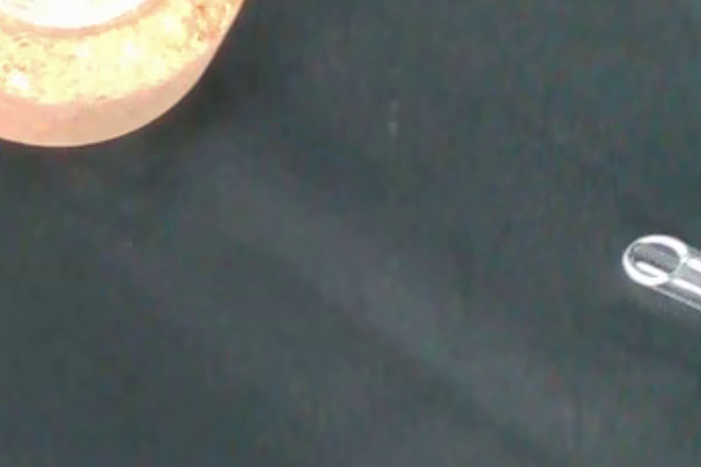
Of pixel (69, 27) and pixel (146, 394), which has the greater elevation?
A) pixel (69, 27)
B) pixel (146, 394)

A) pixel (69, 27)

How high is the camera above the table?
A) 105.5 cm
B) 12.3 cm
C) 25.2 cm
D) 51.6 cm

C) 25.2 cm

